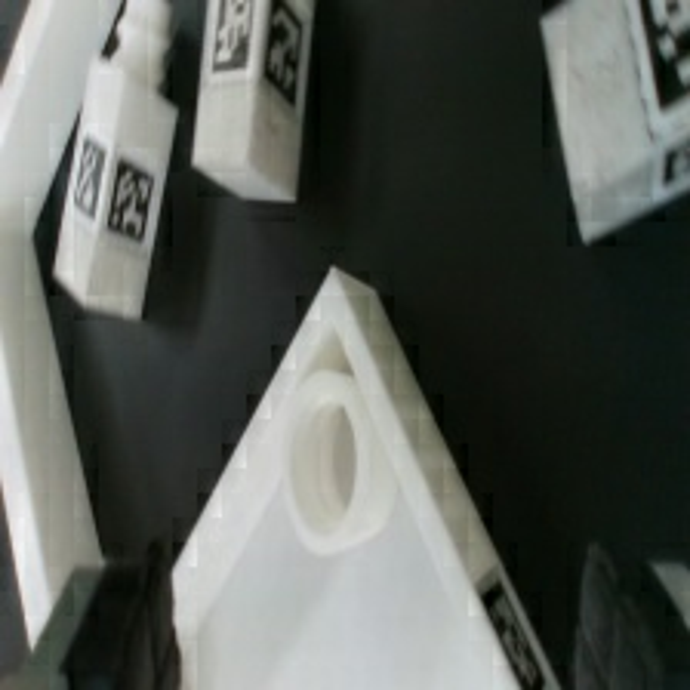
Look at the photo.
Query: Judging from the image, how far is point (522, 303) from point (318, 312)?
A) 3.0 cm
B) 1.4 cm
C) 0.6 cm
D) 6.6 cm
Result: D)
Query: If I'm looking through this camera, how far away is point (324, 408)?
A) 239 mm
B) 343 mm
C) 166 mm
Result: C)
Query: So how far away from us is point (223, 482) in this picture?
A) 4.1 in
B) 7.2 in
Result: B)
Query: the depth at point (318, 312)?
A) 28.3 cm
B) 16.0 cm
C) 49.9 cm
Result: B)
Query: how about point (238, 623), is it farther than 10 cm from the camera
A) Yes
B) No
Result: A)
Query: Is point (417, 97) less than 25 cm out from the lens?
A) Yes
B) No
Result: A)
